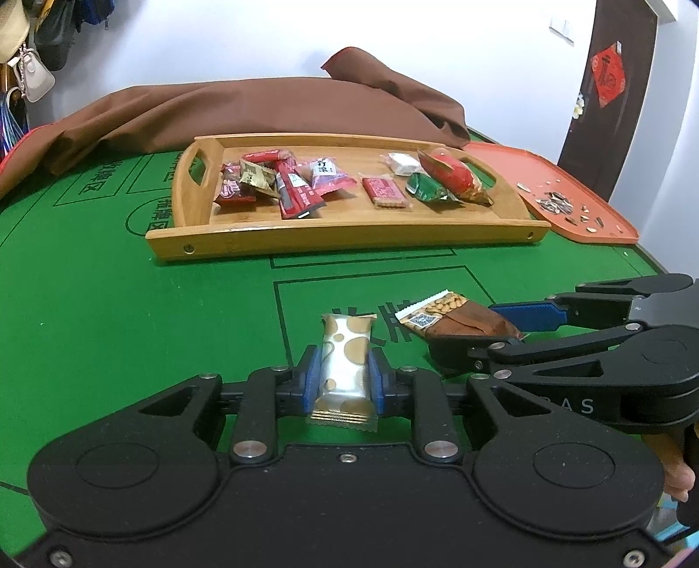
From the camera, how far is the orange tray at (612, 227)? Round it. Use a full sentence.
From the viewpoint of this photo, the orange tray at (612, 227) is 0.40 m away.
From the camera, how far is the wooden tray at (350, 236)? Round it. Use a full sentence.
From the viewpoint of this photo, the wooden tray at (350, 236) is 0.25 m away.
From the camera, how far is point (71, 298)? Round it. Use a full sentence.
From the viewpoint of this photo, point (71, 298) is 0.17 m away.
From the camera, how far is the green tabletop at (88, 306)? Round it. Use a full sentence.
From the viewpoint of this photo, the green tabletop at (88, 306) is 0.17 m away.
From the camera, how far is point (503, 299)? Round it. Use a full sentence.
From the viewpoint of this photo, point (503, 299) is 0.24 m away.
